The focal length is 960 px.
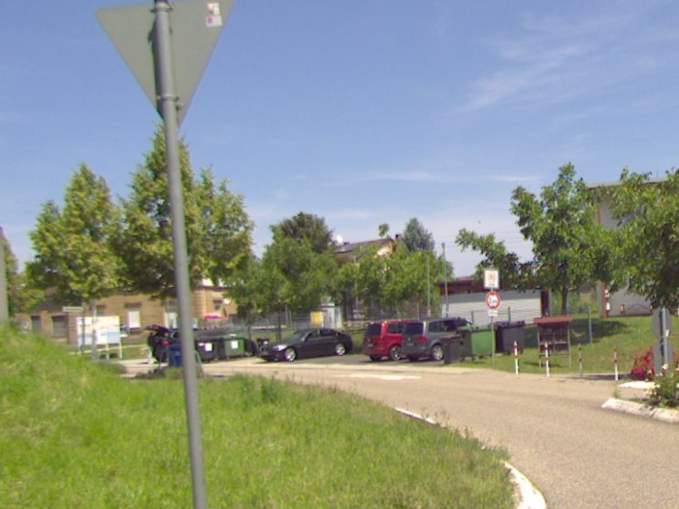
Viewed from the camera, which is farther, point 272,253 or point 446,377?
point 272,253

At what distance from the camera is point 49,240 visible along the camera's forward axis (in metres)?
38.8

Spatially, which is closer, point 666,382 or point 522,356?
point 666,382

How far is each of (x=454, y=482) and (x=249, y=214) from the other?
80.4 ft

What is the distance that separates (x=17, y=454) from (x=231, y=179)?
22675 millimetres

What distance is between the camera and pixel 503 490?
7500mm

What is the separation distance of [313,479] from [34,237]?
33.3m

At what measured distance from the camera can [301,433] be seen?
39.4ft

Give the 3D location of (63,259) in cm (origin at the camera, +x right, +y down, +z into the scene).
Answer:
(-1038, 27, 3942)

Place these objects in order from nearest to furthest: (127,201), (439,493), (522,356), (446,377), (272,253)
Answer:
(439,493) < (446,377) < (127,201) < (522,356) < (272,253)

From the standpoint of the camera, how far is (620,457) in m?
11.2

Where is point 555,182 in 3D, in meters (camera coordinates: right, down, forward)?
(9.03, -2.90, 39.70)

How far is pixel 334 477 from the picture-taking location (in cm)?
785

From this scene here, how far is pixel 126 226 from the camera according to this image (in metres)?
31.4

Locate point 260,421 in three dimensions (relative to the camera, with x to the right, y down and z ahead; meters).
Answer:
(-1.16, 2.44, 14.80)

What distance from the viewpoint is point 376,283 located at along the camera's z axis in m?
47.1

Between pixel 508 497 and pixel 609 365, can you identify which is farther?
pixel 609 365

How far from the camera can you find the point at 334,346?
1887 inches

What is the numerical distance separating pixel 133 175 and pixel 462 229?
14.5 meters

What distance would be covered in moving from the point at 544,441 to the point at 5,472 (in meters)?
6.95

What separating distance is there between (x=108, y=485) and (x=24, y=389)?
4939 mm

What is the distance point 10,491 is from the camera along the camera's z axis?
25.6 ft

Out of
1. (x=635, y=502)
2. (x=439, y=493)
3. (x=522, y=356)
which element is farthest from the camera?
(x=522, y=356)
